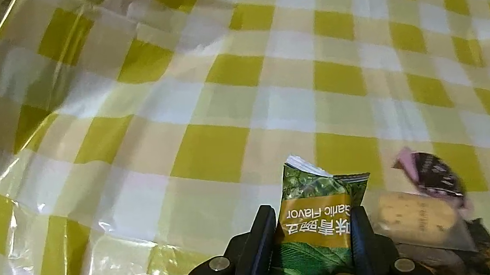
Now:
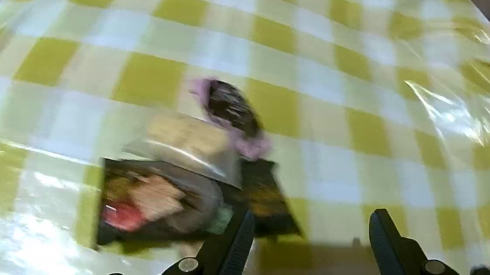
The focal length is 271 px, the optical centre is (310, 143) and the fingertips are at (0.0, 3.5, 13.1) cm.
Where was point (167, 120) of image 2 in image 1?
[394, 203]
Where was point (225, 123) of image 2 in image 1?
[441, 194]
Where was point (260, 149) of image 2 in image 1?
[469, 210]
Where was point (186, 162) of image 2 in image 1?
[424, 240]
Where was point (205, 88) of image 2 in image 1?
[413, 163]
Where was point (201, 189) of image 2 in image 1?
[446, 261]
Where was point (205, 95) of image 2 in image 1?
[415, 169]
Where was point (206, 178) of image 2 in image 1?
[445, 249]
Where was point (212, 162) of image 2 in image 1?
[452, 235]
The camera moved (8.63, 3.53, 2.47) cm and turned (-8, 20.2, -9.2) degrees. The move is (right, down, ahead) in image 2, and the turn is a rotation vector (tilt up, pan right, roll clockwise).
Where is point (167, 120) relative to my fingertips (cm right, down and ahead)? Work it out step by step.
Same point in image 1: (394, 203)
Lens distortion: too large to triangulate
Estimated depth ~ 16.5 cm
Right of the camera ~ -9.7 cm
Down from the camera ~ -1.5 cm
Offset = (right, down, depth) - fingertips = (-9.7, -1.5, 16.5) - (0.0, 3.5, 13.1) = (-9.7, -5.0, 3.4) cm
Between the fingers? no
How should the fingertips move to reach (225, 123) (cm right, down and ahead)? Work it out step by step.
Same point in image 1: (441, 194)
Lens distortion: too large to triangulate
Estimated depth ~ 18.6 cm
Right of the camera ~ -6.1 cm
Down from the camera ~ -1.4 cm
Offset = (right, down, depth) - fingertips = (-6.1, -1.4, 18.6) - (0.0, 3.5, 13.1) = (-6.1, -4.9, 5.5) cm
Between the fingers? no
